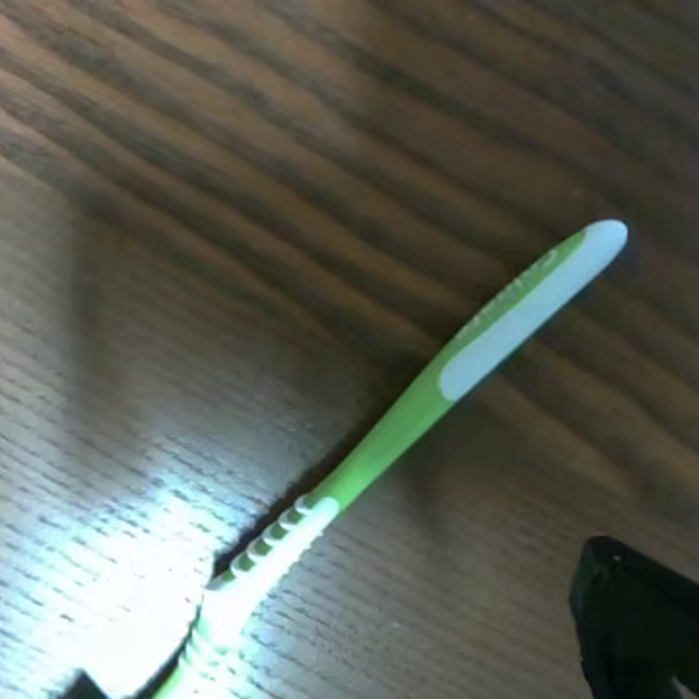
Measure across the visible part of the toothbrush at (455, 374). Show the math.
Physical size ≈ 13.3 cm
Edge pixels: (179, 660), (606, 220)
Apparent size = √((606 − 179)² + (660 − 220)²) = 613 px
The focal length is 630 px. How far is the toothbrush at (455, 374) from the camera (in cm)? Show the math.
Depth = focal length × physical size ÷ apparent size = 630 × 13.3 ÷ 613 = 13.7 cm
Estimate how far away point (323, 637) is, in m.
0.145
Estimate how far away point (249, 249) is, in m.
0.137
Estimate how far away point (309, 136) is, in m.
0.134
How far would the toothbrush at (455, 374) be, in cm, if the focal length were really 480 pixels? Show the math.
Depth = focal length × physical size ÷ apparent size = 480 × 13.3 ÷ 613 = 10.4 cm
